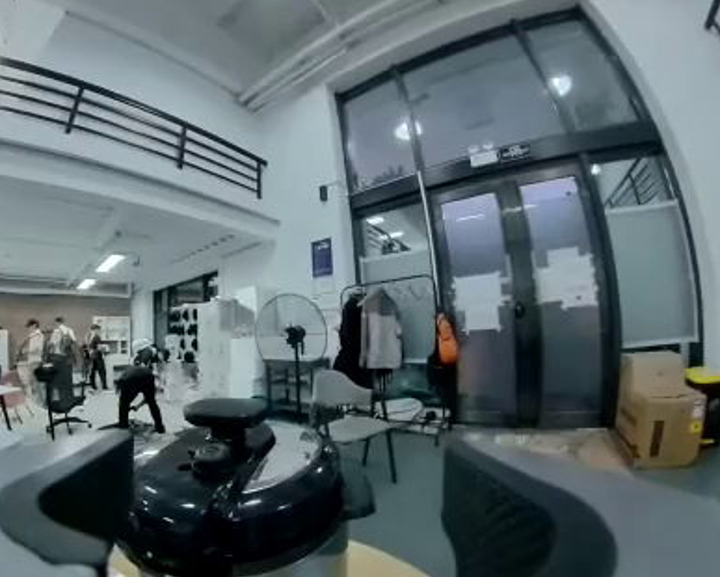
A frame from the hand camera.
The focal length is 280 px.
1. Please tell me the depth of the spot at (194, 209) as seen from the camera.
around 8.5 ft
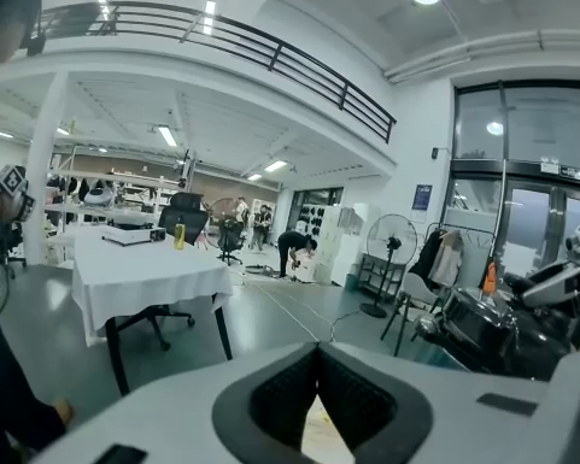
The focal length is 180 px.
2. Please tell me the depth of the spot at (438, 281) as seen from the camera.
around 6.4 ft
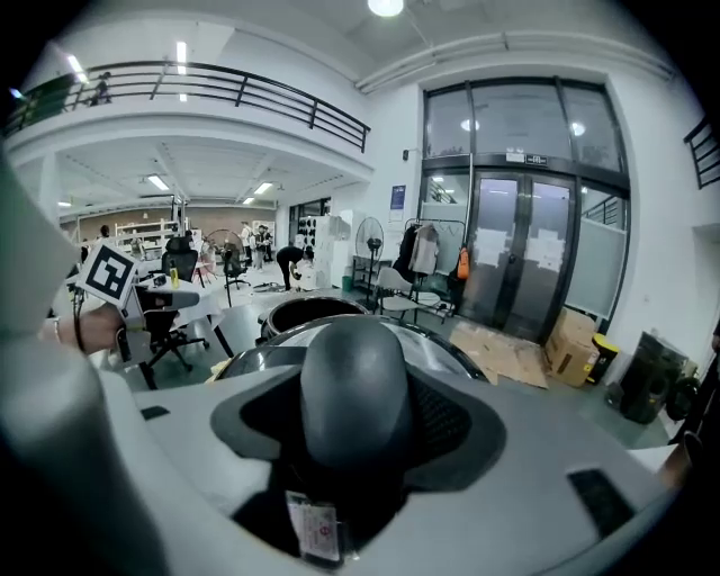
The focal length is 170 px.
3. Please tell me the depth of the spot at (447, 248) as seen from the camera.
around 8.8 ft
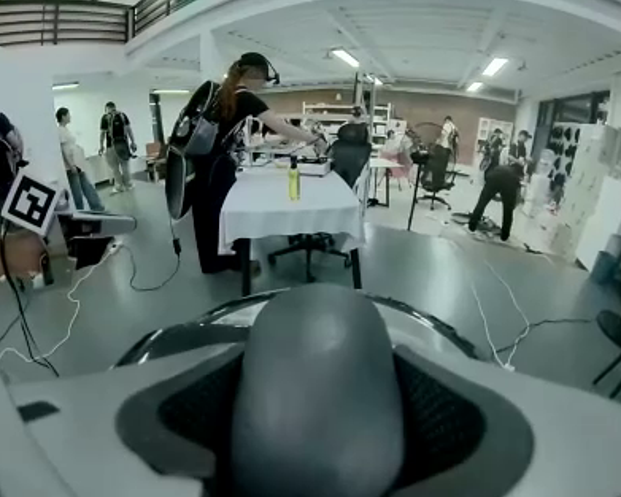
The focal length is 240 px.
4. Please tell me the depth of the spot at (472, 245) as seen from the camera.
around 7.4 ft
